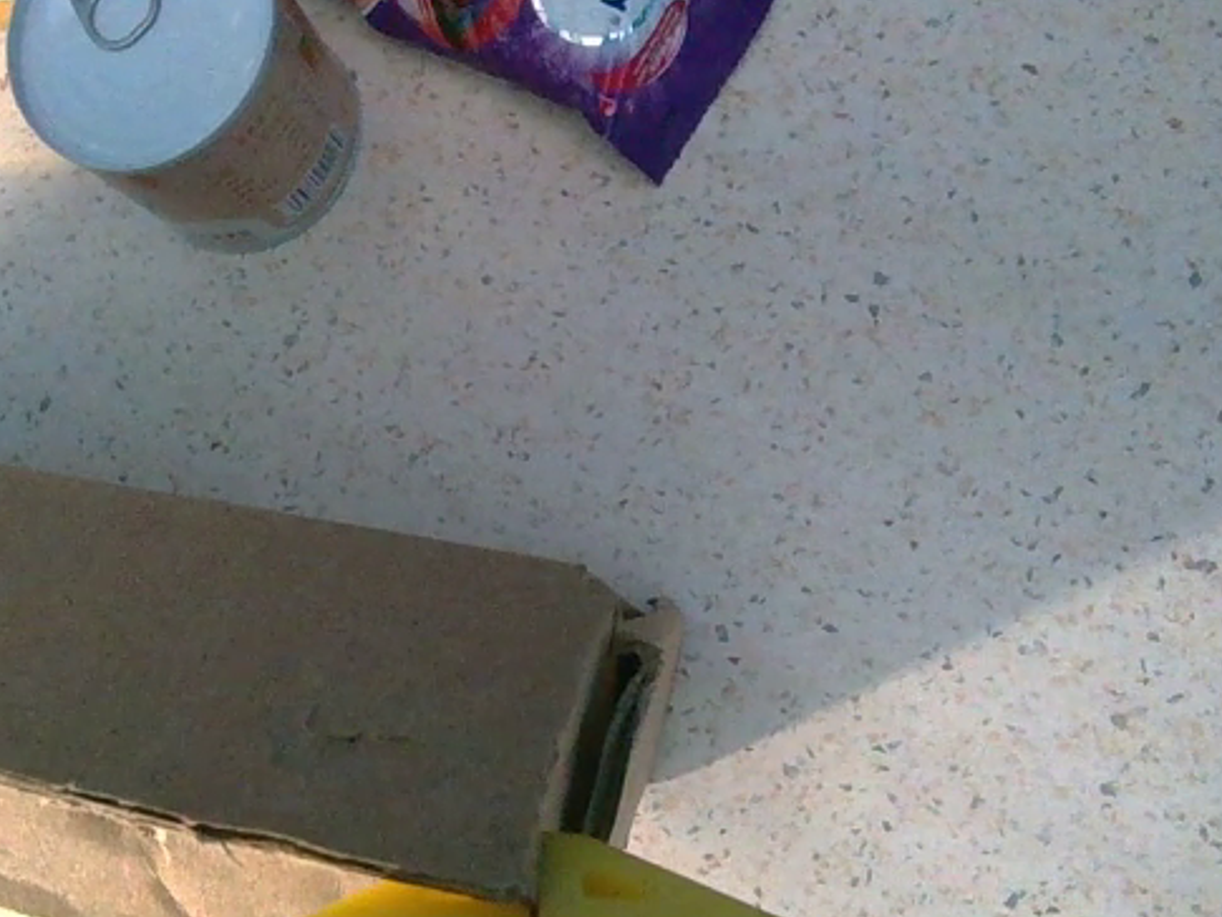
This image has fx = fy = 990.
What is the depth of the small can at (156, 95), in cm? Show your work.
Physical span ≈ 6.9 cm
Endpoints: (69, 157), (291, 1)
Apparent span = √((291 − 69)² + (157 − 1)²) = 271 px
Distance = focal length × physical span ÷ apparent span = 990 × 6.9 ÷ 271 = 25.2 cm
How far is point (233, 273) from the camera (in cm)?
30.5
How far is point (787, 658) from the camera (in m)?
0.263
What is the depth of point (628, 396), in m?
0.278
